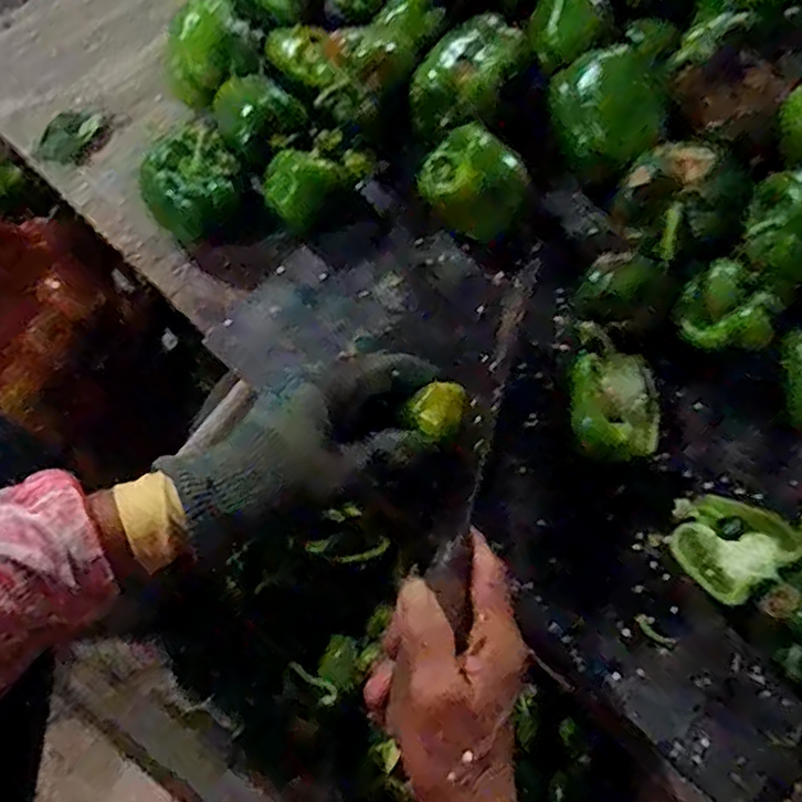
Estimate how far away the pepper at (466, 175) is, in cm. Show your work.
Endpoints: (433, 149), (517, 219)
True span ≈ 7.7 cm
Span in the image = √((517 - 433)² + (219 - 149)²) = 109 px
Focal length ≈ 680 px
Distance = focal length · true span / span in the image = 680 · 7.7 / 109 = 48.0 cm
